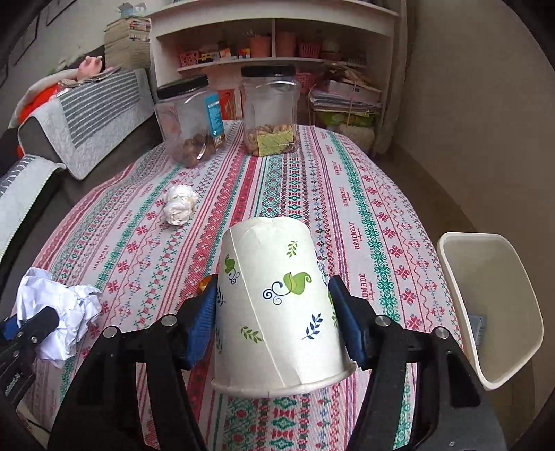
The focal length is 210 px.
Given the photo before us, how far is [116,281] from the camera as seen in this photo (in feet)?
0.594

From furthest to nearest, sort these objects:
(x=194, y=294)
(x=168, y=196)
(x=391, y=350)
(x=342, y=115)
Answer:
(x=342, y=115) → (x=168, y=196) → (x=194, y=294) → (x=391, y=350)

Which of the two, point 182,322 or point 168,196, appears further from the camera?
point 168,196

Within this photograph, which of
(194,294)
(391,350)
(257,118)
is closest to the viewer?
(391,350)

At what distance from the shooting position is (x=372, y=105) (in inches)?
29.93

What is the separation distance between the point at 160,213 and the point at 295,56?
40.80 inches

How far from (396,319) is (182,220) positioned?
0.250 meters

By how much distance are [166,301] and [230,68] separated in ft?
3.810

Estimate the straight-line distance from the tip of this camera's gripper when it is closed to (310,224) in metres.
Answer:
0.125

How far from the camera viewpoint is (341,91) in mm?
735

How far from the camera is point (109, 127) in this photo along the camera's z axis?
22.91 inches

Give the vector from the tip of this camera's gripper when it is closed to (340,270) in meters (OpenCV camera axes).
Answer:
(0.058, 0.005, 0.067)

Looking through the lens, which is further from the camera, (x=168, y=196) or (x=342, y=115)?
(x=342, y=115)

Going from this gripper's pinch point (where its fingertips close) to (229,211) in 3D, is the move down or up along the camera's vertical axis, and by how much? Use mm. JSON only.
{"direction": "up", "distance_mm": 55}

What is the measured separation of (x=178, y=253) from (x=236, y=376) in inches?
6.92

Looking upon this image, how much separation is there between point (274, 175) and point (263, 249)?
0.232 metres

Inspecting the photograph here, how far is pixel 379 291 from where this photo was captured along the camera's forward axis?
0.179 m

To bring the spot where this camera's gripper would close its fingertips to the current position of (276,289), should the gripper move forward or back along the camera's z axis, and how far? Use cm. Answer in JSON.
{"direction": "back", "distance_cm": 4.3}

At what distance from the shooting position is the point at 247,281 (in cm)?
9.1

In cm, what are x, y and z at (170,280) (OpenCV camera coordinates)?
(-10.8, 5.4, 19.0)

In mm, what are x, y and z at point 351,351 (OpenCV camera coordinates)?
(28, 48, 69)

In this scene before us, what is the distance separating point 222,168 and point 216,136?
74 mm

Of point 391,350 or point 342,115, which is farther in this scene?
point 342,115

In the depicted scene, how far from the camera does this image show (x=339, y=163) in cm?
33.4

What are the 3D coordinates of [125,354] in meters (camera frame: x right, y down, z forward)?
(-0.059, 0.050, 0.055)

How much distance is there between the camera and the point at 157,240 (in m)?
0.224

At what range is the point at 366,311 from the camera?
8.1cm
